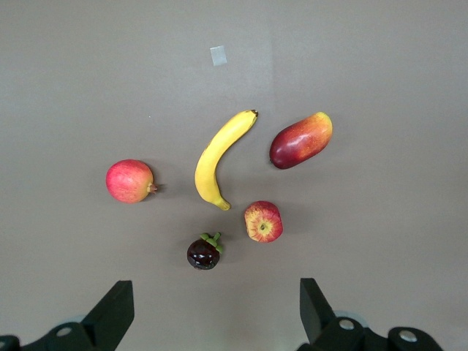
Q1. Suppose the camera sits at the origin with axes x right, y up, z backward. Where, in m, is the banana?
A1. (-0.030, 0.042, -0.491)

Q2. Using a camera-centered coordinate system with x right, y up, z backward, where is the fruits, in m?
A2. (-0.060, -0.139, -0.517)

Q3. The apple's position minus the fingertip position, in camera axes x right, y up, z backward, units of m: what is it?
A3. (0.057, -0.012, -0.323)

